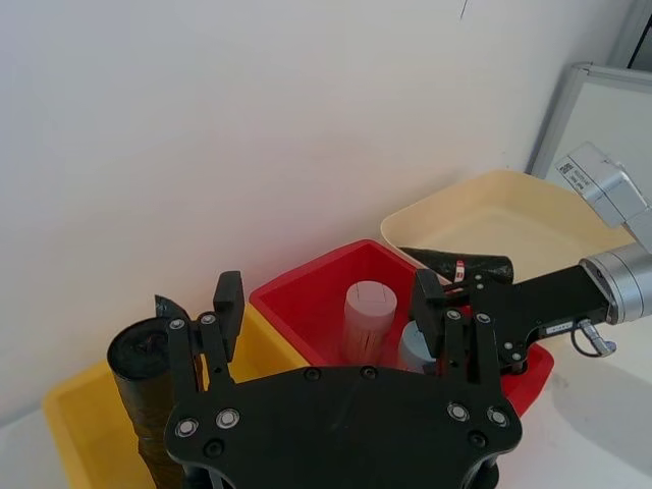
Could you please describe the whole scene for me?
A black two-fingered gripper reaches over a white surface beside a pale wall, with yellow, red and cream trays in view. The red tray holds a pink cylinder and a light blue object, while dark wrapped objects are seen by the yellow and cream trays. Part of another robot arm comes in from the right.
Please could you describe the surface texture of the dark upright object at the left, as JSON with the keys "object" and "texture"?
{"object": "dark upright cylinder", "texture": "wrinkled and slightly shiny"}
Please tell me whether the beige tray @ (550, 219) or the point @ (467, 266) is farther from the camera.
It would be the beige tray.
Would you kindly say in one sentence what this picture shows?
It shows a robot gripper above several coloured trays with cylindrical objects in them, with another robot arm at the right.
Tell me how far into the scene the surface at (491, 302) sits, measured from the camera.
Estimated at 12.8 inches.
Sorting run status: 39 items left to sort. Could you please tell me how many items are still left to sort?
39 items
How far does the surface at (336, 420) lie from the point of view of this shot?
It's roughly 4.2 inches from the lens.
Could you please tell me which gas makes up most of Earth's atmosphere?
Nitrogen
